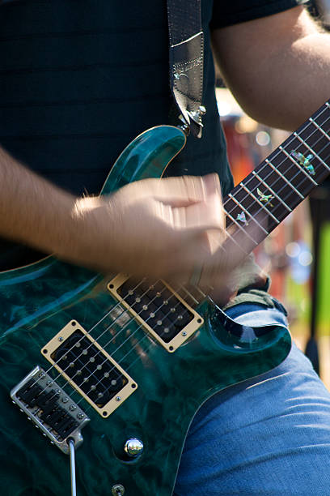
Prompt: Find the real distance, not the image one, between the bridge pickup at (89, 369) and the fret wire at (247, 212). (in centimetres) No need to be exact. Just the number.
Response: 22

Prompt: Work out how long the fret wire at (247, 212) is. (in centimetres) No need to be exact. Just the number.
Response: 6

Prompt: What is the maximum extent of the bridge pickup at (89, 369)? (in centimetres) No need to be exact. Just the number.
Response: 9

Prompt: What width must the gripper clear to close on the bridge pickup at (89, 369)? (in centimetres) No need to be exact. Just the number.
Response: 4

